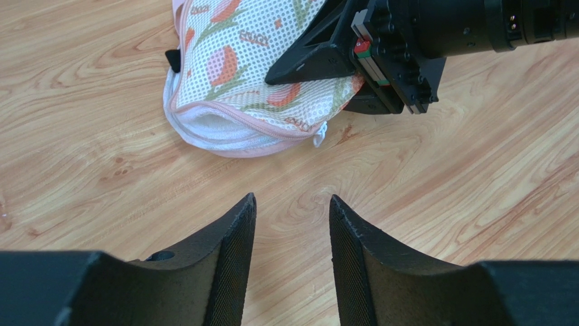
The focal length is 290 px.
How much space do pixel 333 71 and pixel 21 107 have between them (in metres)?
0.26

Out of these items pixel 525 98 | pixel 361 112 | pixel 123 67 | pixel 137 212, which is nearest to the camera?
pixel 361 112

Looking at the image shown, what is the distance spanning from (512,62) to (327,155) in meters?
0.23

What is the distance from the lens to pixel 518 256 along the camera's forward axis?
24.9cm

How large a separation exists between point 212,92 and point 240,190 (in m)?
0.08

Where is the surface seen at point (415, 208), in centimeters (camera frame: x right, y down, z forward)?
(10.6, 3.6, 25.3)

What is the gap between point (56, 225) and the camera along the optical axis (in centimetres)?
22.1

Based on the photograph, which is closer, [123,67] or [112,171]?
[112,171]

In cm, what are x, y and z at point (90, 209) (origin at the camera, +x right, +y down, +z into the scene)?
(-15.8, 3.4, 22.7)

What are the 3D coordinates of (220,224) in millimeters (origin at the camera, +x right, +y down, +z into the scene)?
(-26, 21, 104)

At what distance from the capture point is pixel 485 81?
0.30 meters

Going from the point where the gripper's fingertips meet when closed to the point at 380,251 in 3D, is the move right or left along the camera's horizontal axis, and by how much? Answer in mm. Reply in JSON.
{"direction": "right", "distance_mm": 25}

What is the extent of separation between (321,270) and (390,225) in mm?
69

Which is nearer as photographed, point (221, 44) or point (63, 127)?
point (221, 44)

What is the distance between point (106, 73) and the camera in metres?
0.26

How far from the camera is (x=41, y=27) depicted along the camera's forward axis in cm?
26.9

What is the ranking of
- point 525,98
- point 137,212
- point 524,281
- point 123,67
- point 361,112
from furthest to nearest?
point 525,98 > point 123,67 > point 137,212 > point 361,112 > point 524,281

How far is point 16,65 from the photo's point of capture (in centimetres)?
25.6

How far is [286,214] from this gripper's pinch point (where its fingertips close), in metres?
0.09

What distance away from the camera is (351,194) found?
0.25m

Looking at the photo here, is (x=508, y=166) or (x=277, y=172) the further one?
(x=508, y=166)

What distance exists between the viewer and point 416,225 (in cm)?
24.8

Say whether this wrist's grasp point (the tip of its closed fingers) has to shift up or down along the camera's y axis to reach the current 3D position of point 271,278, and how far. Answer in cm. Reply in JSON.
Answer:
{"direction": "down", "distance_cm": 6.7}

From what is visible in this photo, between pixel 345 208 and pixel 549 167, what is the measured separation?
271mm

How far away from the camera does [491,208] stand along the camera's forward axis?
0.26 meters

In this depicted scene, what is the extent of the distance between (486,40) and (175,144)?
22.5 centimetres

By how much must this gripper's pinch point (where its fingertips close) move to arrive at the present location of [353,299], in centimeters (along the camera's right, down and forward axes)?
(2.0, 2.3, -5.7)
